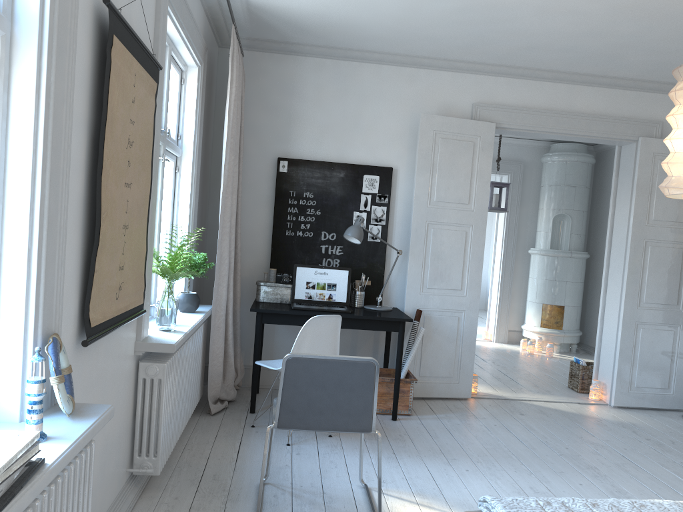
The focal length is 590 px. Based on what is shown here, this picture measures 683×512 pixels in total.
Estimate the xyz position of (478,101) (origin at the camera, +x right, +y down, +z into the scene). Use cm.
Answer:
(115, -139, 497)

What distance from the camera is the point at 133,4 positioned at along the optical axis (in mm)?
2330

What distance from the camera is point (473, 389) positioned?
5198mm

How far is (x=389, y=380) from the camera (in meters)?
4.41

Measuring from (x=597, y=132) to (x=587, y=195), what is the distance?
9.47ft

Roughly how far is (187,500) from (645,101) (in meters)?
4.79

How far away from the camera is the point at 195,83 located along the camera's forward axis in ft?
12.8

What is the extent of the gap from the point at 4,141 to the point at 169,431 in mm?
1859

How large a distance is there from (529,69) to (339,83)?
158cm

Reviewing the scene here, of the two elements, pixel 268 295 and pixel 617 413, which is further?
pixel 617 413

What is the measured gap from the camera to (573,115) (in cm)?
501

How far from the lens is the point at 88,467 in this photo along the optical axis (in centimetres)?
172

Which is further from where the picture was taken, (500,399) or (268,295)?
(500,399)

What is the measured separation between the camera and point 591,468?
12.0 feet

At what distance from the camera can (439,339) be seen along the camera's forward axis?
493 centimetres

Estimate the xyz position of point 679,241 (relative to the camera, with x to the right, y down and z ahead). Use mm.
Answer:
(2918, -218, 5108)

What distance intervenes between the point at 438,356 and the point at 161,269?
2702 mm

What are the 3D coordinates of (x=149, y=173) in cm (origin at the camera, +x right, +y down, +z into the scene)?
(-85, -41, 263)

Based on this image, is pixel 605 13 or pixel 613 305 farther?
pixel 613 305

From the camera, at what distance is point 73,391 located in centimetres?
173

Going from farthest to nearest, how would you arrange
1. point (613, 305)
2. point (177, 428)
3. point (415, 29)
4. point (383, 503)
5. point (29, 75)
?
1. point (613, 305)
2. point (415, 29)
3. point (177, 428)
4. point (383, 503)
5. point (29, 75)

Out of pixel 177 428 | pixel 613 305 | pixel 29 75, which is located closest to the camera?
pixel 29 75

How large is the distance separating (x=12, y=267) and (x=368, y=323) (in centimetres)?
294
